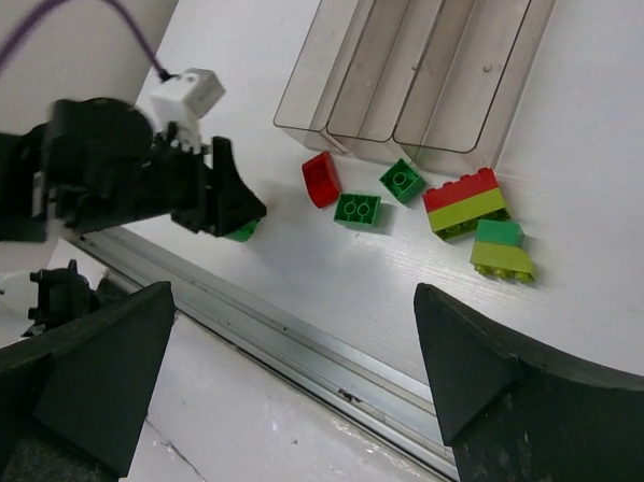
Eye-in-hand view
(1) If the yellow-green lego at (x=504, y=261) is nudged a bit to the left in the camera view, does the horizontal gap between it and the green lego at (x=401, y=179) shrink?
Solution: Yes
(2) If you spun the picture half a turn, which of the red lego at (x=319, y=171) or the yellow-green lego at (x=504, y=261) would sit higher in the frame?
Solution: The yellow-green lego
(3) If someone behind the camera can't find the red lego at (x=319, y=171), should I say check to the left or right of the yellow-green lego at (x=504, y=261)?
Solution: Left
